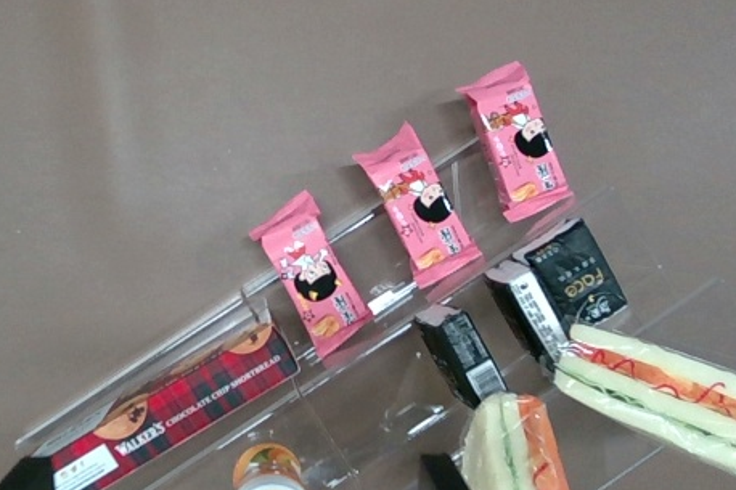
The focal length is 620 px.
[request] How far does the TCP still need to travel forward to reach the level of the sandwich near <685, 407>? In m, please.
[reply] 0.196m
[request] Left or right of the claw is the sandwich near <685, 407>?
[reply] right
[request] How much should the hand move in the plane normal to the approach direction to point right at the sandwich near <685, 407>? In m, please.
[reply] right: 0.243m / down: 0.065m
